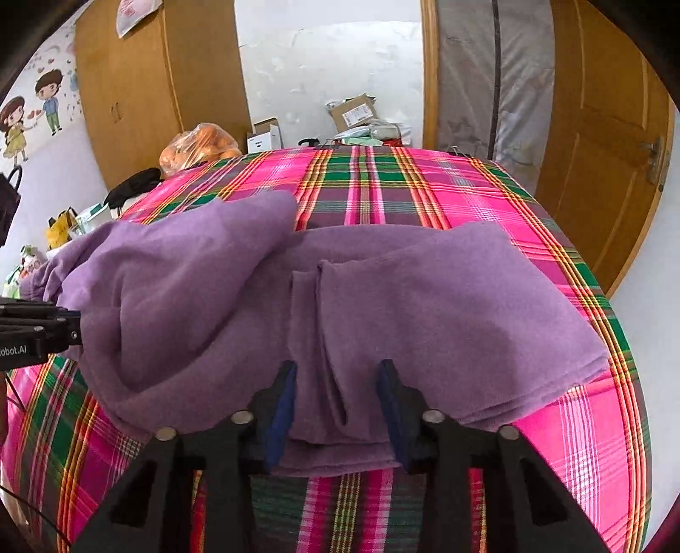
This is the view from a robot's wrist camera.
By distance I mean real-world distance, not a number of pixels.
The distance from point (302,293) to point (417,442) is 4.3 inches.
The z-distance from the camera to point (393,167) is 14.1 inches.
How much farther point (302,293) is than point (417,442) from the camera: 3.6 inches.
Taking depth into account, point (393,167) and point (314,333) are 12.8 inches apart.
